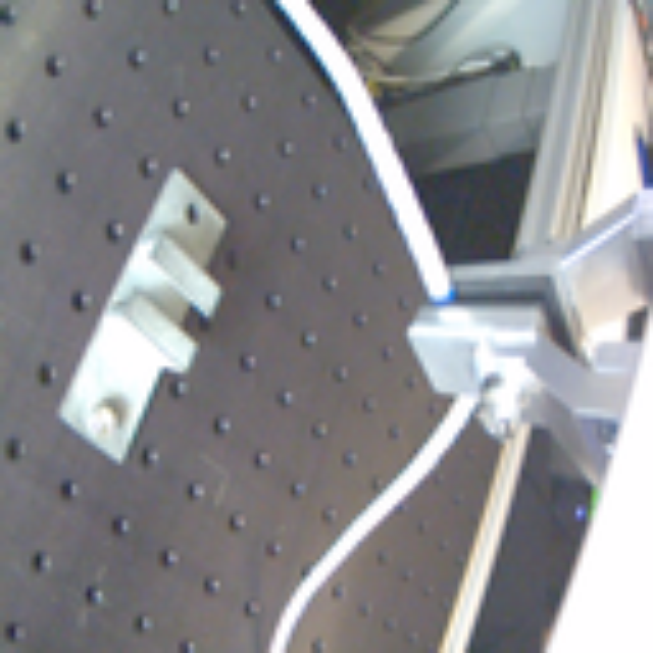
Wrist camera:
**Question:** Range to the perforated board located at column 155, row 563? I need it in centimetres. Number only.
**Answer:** 21.8

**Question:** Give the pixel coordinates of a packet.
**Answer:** not found

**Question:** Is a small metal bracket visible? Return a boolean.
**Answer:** true

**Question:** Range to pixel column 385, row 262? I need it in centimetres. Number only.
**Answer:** 30.0

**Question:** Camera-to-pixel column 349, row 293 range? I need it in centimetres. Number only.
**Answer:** 28.4

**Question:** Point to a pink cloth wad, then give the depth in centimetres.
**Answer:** not in frame

